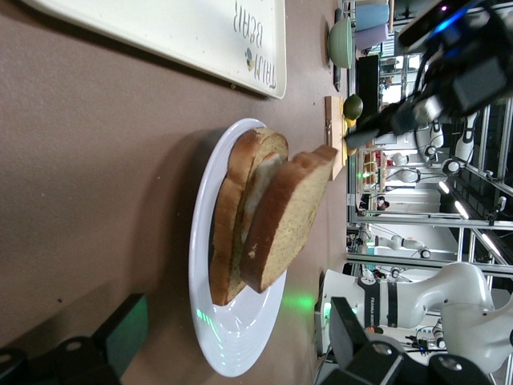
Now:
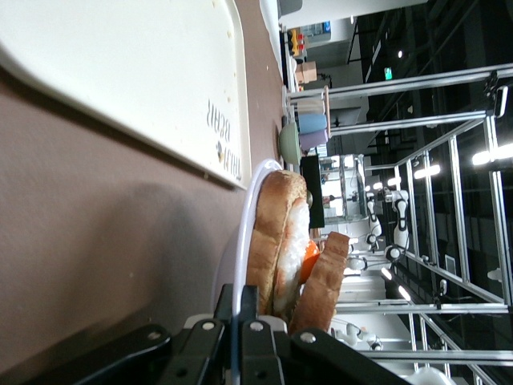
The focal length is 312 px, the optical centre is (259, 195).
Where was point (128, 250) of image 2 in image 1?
[154, 157]
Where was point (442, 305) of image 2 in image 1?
[496, 222]
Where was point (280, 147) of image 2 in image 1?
[330, 49]
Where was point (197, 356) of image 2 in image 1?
on the gripper
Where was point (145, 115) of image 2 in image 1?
[162, 27]
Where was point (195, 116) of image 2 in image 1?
[219, 22]
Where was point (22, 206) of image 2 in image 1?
[58, 121]
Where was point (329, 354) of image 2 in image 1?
on the gripper
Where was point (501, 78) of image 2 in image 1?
out of view
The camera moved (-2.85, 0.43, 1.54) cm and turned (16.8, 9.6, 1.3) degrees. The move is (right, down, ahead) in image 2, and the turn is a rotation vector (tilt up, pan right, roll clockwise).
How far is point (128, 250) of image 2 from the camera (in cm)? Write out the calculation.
In image 1: (154, 157)
Lens distortion: small
Corrected for the turn = (154, 157) rotated by (-16.8, -9.6, -1.3) degrees = (90, 253)
Parallax in x = 90 − 128 = -38 px
Pixels from centre = 90 − 259 = -169 px
Depth = (focal length × move right − pixels from centre × move ahead) / parallax = (312 × (-2.85) − (-169) × 1.54) / (-38) = (-889.2 − (-260.26)) / (-38) = -628.94 / (-38) = 16.6 cm
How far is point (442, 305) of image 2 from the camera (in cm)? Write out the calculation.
In image 1: (496, 222)
Lens distortion: small
Corrected for the turn = (496, 222) rotated by (-16.8, -9.6, -1.3) degrees = (436, 307)
Parallax in x = 436 − 442 = -6 px, too small to triangulate
Depth ≈ 189.1 cm
